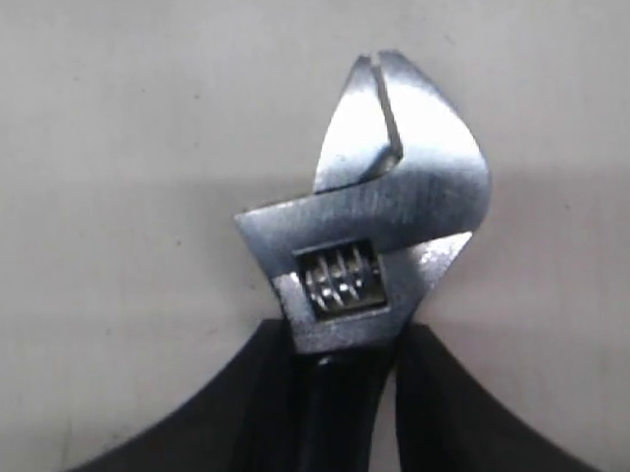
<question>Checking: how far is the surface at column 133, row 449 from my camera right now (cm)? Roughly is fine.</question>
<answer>7 centimetres</answer>
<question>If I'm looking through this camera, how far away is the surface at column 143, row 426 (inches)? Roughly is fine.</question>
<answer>5 inches</answer>
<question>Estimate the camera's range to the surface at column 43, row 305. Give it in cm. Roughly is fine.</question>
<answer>14 centimetres</answer>
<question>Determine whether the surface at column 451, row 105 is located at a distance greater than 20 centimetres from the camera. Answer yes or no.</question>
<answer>No</answer>
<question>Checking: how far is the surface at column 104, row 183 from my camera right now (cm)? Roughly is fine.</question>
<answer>13 centimetres</answer>
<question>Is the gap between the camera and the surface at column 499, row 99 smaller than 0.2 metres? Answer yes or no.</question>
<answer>Yes</answer>
